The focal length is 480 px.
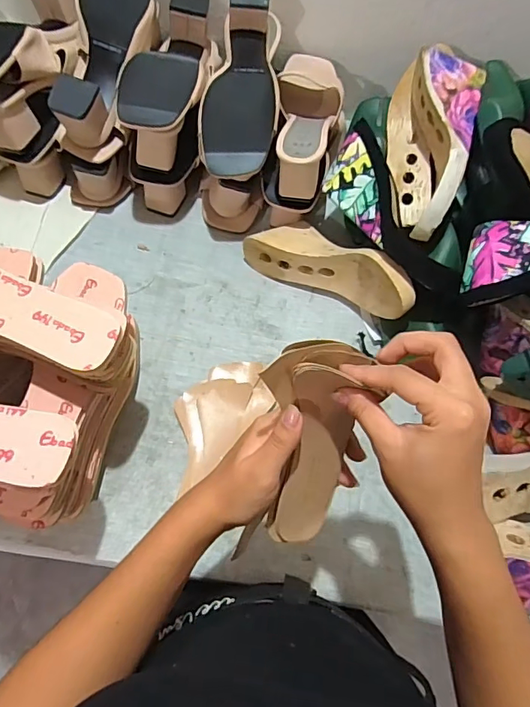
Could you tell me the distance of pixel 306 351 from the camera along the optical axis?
0.950 ft

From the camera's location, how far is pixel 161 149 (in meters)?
0.58

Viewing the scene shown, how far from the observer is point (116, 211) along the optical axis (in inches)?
26.81

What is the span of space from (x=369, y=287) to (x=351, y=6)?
0.39 m

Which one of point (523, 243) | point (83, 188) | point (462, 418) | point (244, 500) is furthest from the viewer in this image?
point (83, 188)

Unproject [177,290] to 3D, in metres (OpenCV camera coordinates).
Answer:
(-0.118, -0.085, 0.641)

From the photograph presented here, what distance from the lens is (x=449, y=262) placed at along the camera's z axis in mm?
588

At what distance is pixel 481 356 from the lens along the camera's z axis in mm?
559

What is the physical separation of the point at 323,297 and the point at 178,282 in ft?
0.65

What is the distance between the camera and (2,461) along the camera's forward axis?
362mm

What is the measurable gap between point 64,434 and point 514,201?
0.51m

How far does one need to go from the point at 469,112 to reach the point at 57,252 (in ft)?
1.79

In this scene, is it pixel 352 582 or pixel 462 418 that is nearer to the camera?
pixel 462 418

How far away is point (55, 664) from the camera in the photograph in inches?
11.81

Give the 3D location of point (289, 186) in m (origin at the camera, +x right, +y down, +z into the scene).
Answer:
(0.031, -0.205, 0.590)

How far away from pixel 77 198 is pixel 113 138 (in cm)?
11.6

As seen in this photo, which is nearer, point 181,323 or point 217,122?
point 217,122

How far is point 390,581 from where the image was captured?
1.659ft

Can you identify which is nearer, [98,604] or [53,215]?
[98,604]

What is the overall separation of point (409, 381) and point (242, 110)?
0.43 metres

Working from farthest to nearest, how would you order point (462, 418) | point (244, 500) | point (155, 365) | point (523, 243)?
1. point (155, 365)
2. point (523, 243)
3. point (244, 500)
4. point (462, 418)

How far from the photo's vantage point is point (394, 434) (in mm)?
285

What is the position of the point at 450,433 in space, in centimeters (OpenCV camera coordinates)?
(10.1, 4.3, 26.1)
